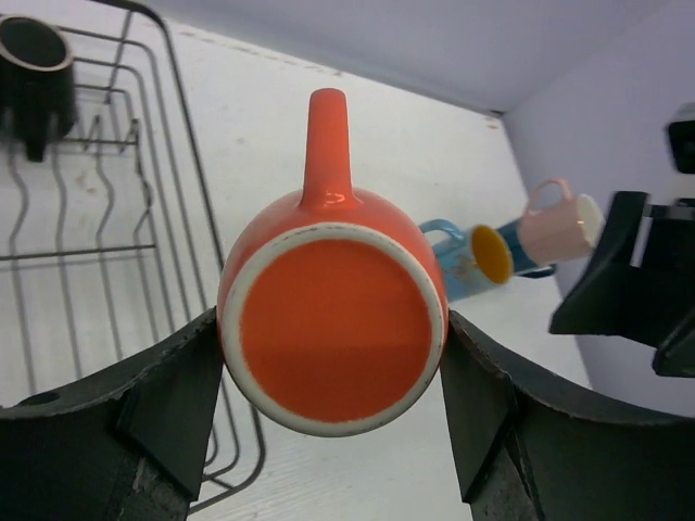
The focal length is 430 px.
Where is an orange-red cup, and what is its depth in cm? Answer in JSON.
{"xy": [331, 299], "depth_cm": 10.6}
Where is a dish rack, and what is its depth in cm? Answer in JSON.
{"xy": [112, 259], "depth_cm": 39.1}
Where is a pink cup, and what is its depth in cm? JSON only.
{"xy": [558, 232], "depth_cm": 57.0}
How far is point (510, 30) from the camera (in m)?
0.72
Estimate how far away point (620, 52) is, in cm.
80.2
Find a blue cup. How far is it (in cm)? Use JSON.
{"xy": [527, 268], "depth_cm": 62.9}
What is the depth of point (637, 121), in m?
0.78
